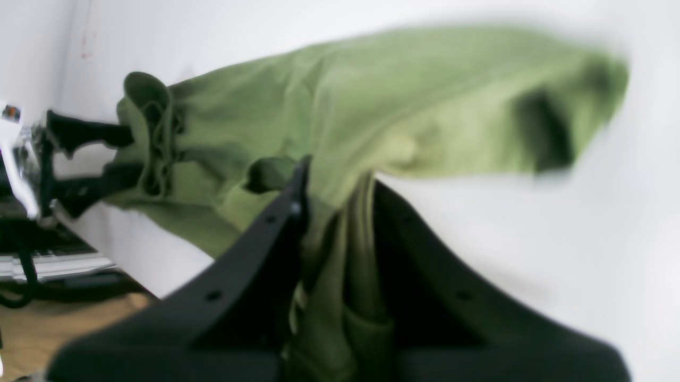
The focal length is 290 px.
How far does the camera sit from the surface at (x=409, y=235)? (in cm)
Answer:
I'd estimate 7.7 cm.
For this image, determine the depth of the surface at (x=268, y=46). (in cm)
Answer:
Its depth is about 26.7 cm.
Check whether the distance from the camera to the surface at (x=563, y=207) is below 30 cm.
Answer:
yes
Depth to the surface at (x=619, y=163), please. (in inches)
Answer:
It's about 5.5 in away.
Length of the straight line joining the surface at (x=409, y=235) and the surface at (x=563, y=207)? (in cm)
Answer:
Roughly 12.4 cm in a straight line.
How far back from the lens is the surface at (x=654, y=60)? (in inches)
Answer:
Its depth is about 5.2 in.
